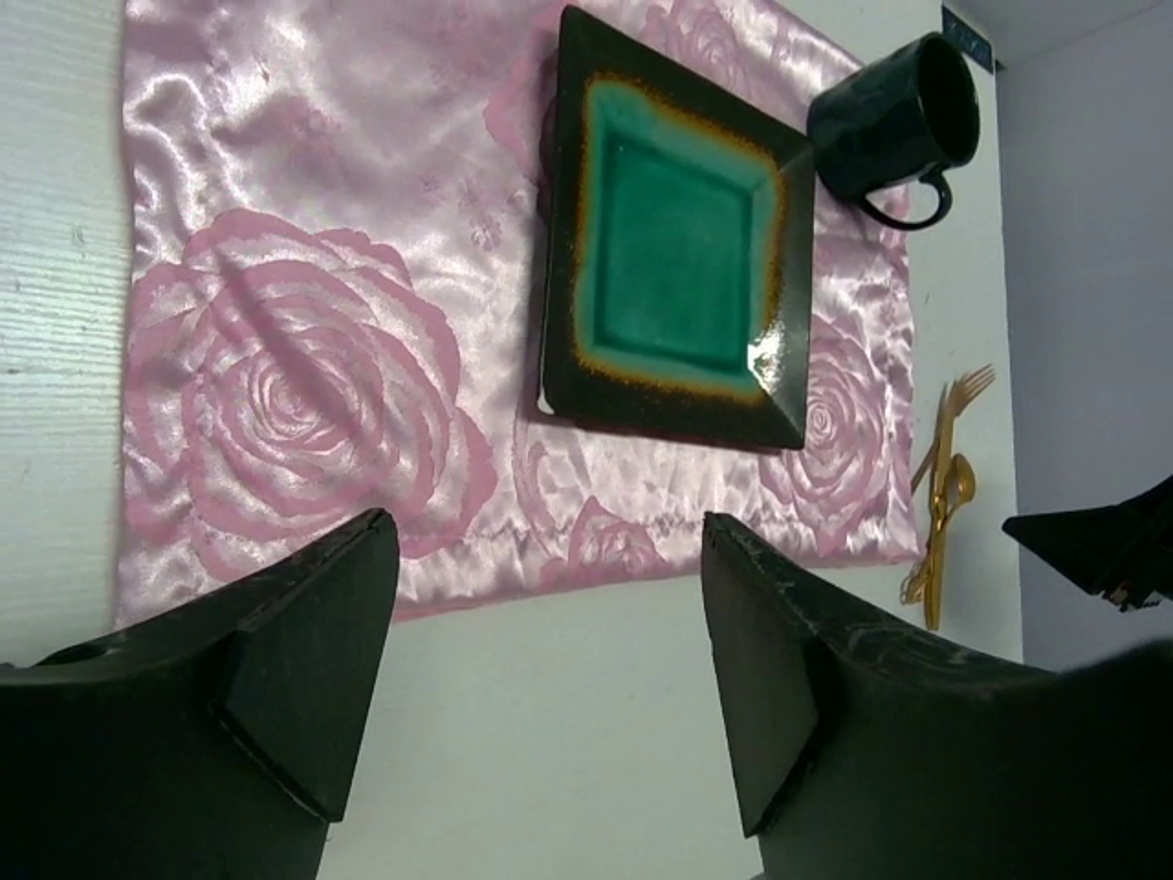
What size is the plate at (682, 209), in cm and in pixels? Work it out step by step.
Physical size: about 20.6 cm
Opposite edges: (670, 433), (690, 72)
Size in the image = sqrt((690 - 670)^2 + (433 - 72)^2) = 362 px
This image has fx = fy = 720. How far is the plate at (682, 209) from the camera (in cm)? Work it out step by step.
Depth = focal length * physical size / size in the image = 720 * 20.6 / 362 = 41.0 cm
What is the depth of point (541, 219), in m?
0.366
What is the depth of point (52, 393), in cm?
24.5
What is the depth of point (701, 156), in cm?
42.6
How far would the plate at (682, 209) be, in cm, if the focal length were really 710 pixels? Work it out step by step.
Depth = focal length * physical size / size in the image = 710 * 20.6 / 362 = 40.4 cm
